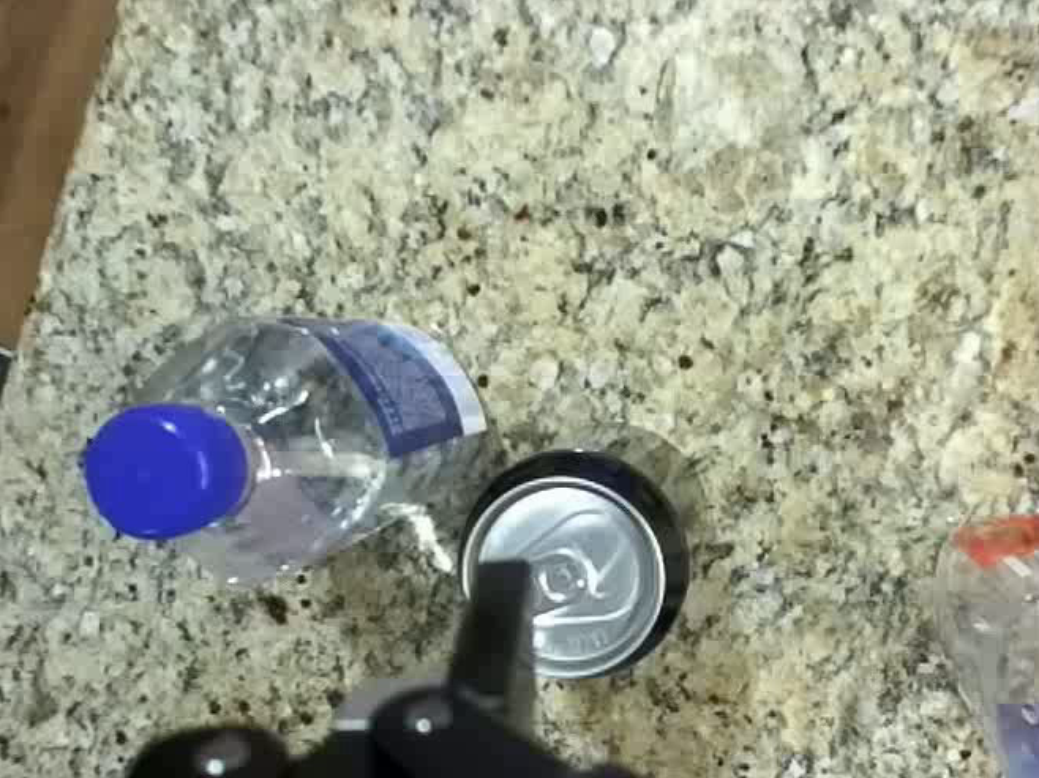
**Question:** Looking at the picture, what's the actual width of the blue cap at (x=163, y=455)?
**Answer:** ~3.4 centimetres

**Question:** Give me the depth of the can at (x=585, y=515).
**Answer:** ~30.6 centimetres

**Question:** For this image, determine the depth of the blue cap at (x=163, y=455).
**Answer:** ~25.0 centimetres

